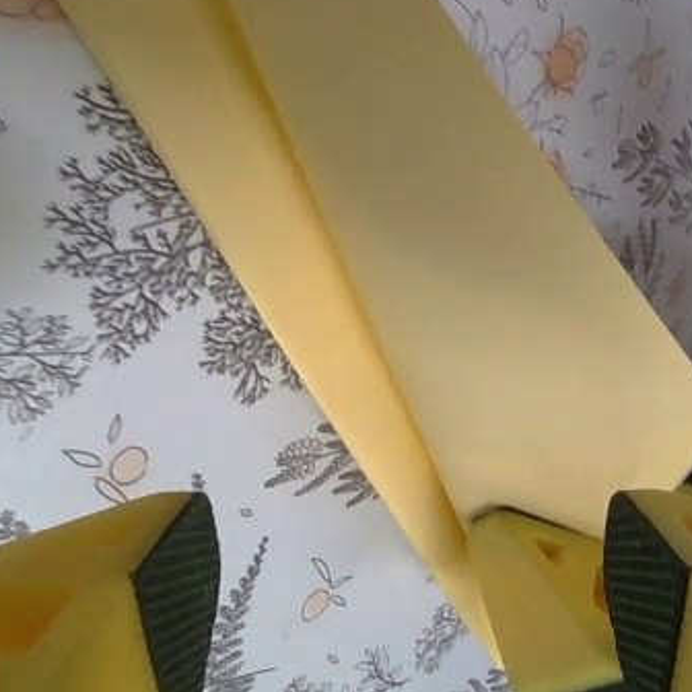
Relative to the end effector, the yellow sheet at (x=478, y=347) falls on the right.
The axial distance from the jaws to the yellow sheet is 2 in.
